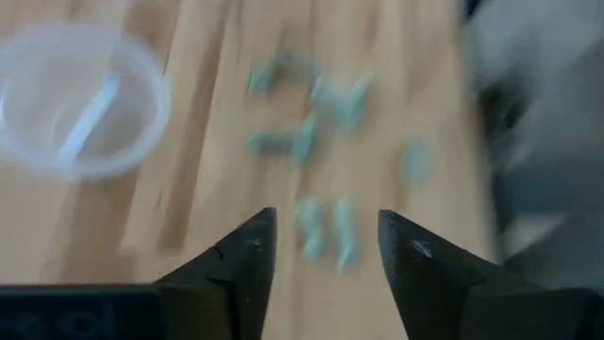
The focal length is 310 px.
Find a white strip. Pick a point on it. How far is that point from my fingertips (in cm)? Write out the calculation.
Where the fingertips would meet: pixel (332, 226), depth: about 11.0 cm
White strip: pixel (92, 113), depth: about 23.8 cm
Ahead = object depth - fingertip depth = 23.8 - 11.0 = 12.8 cm
Right of the fingertips: about -17.7 cm
Down from the fingertips: about -6.5 cm
Distance = sqrt(ahead^2 + right^2 + down^2) = sqrt(12.8^2 + (-17.7)^2 + (-6.5)^2) = 22.8 cm
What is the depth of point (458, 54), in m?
0.400
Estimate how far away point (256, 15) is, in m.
0.314
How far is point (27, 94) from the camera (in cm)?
22.8
